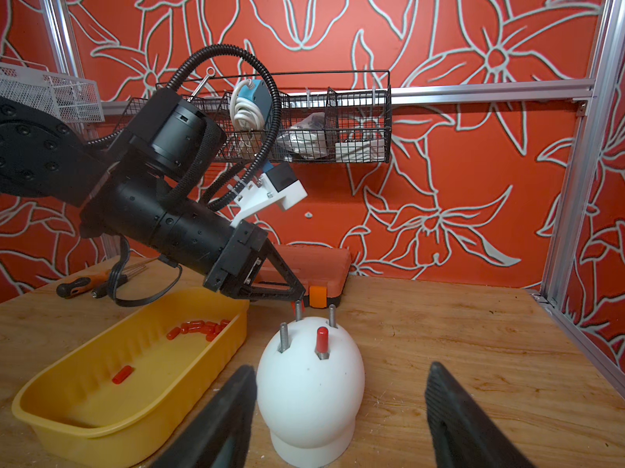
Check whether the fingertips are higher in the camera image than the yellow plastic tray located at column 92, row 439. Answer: yes
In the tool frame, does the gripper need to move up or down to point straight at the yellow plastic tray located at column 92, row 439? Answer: down
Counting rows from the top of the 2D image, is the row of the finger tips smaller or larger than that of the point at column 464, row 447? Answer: smaller
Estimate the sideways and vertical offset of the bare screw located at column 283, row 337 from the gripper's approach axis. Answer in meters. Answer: 0.06 meters to the left; 0.13 meters down
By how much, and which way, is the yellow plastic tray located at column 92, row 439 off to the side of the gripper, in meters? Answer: 0.23 meters to the left
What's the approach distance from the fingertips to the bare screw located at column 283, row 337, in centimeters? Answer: 14 centimeters
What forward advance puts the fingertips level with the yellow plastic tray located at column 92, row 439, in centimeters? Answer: 7 centimeters
